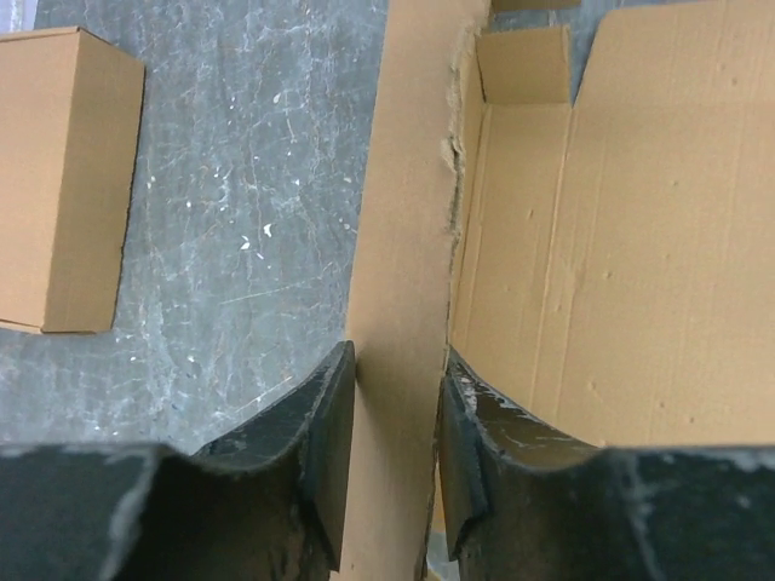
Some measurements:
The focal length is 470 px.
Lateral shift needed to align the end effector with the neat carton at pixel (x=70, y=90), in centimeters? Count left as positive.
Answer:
+26.7
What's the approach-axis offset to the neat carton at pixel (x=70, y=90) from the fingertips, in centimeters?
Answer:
30.0
